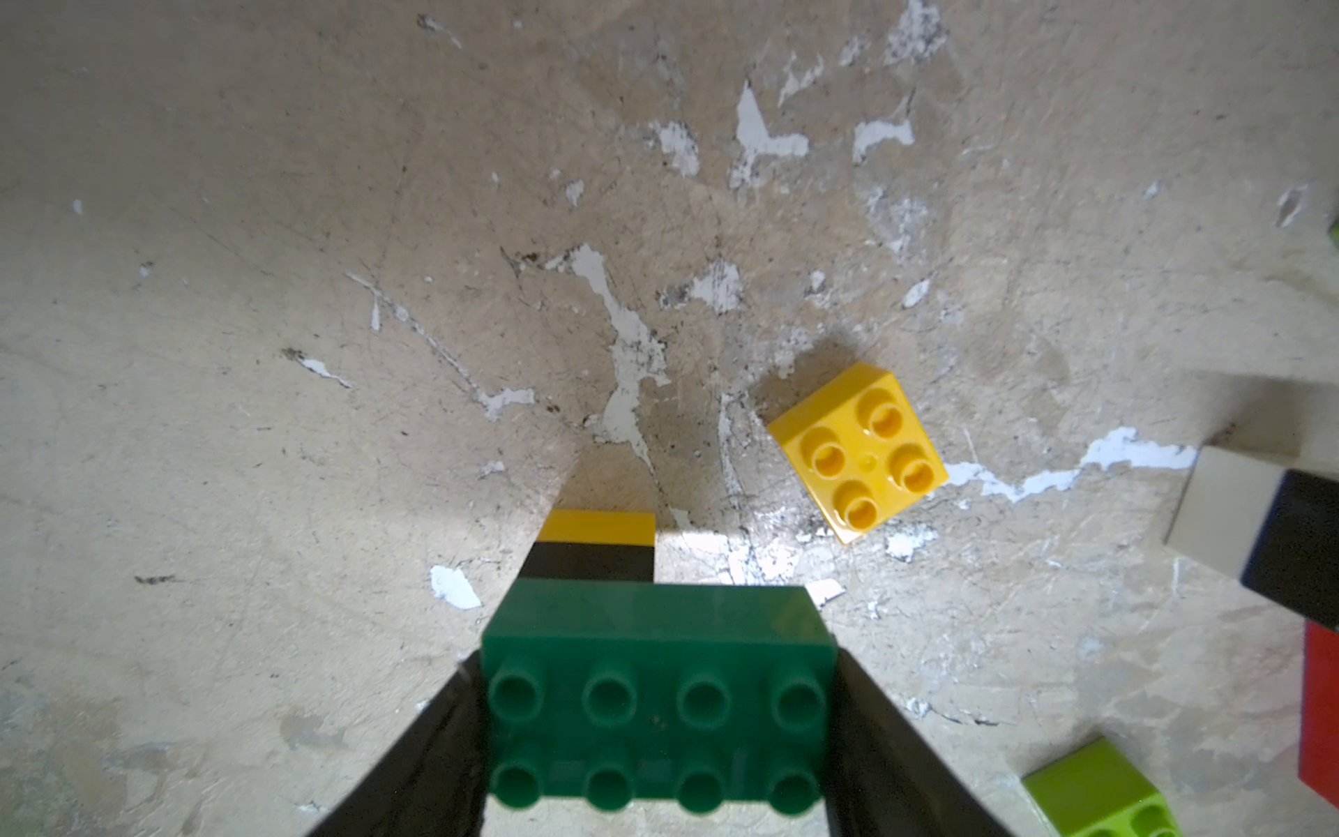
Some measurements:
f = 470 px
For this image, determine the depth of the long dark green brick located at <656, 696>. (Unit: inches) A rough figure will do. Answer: 3 in
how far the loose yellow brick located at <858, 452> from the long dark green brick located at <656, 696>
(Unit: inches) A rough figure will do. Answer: 3 in
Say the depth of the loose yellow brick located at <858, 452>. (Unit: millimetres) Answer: 118 mm
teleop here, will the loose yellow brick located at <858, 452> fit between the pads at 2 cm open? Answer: no
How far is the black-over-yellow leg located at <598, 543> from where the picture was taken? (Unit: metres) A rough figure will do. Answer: 0.12 m
